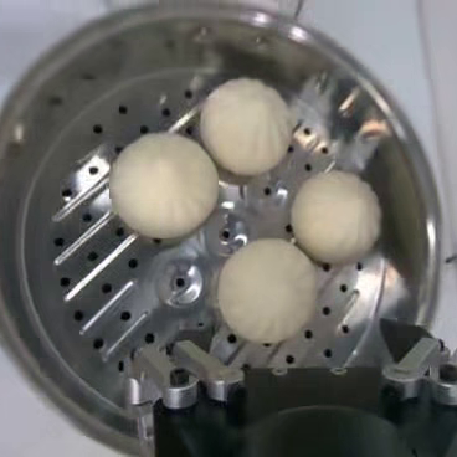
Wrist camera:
The off-white bun at (x=163, y=175) is how far from the camera? -> ~26.8 cm
How much is the width of the off-white bun at (x=163, y=175)? -> ~7.1 cm
